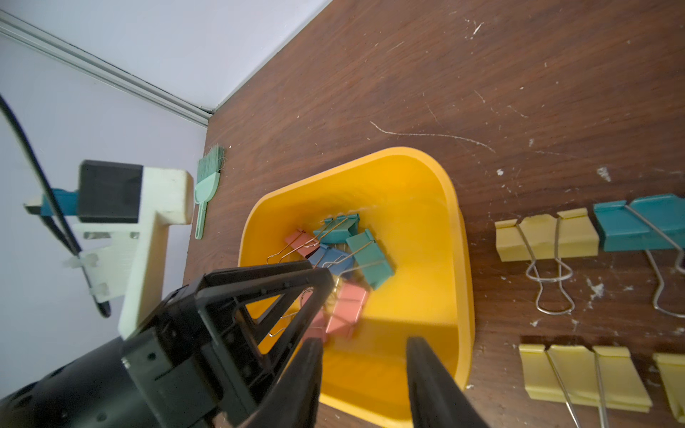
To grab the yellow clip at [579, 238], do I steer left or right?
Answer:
For the yellow clip at [579, 238], it's right.
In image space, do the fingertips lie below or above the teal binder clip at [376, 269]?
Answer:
In the camera image, the fingertips are below the teal binder clip at [376, 269].
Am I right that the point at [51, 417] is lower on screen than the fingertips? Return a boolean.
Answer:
True.
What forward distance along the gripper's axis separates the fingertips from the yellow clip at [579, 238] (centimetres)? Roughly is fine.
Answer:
6 centimetres from the fingertips.
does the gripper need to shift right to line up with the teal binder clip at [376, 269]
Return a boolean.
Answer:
true
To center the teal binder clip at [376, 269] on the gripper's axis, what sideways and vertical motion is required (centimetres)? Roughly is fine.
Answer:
Go 2 centimetres right and 5 centimetres down.
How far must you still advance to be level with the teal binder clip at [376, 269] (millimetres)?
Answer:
Approximately 116 millimetres.
